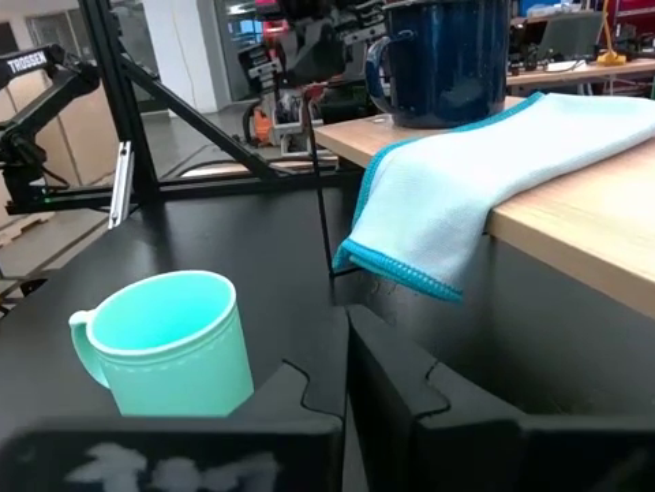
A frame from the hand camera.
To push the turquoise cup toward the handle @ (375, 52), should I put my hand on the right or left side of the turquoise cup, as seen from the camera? left
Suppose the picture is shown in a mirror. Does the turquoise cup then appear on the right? yes
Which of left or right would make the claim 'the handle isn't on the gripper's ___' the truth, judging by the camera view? left
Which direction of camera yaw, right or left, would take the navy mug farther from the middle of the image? left
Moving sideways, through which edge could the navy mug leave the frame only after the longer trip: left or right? left
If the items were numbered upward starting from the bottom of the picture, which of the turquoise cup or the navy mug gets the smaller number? the turquoise cup
